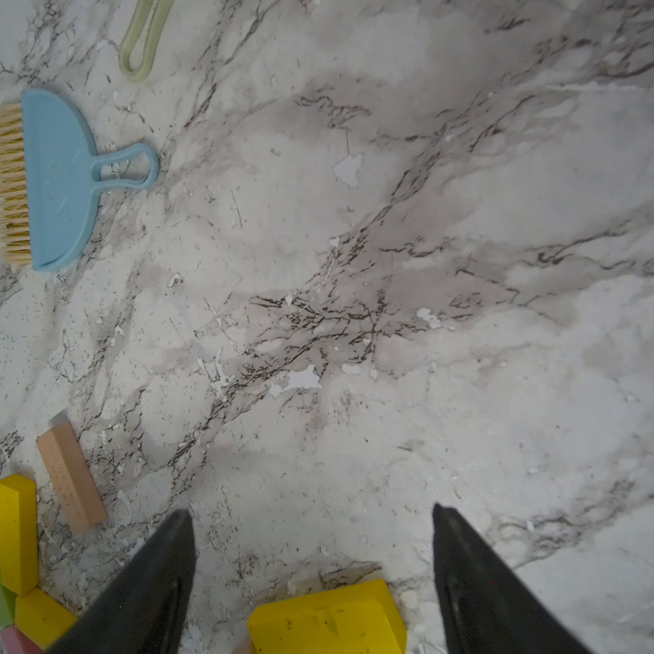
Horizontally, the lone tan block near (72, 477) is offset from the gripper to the left.
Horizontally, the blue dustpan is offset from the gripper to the left.
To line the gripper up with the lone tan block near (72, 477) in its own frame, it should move 17.4 cm left and 13.0 cm down.
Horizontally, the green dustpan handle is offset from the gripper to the left.
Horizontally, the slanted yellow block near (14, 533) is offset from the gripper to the left.
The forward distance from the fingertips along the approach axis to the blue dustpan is 21.3 cm.
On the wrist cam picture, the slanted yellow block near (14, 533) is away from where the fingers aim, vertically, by 19.5 cm down.
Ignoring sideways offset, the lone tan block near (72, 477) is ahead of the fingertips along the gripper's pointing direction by 13.3 cm.
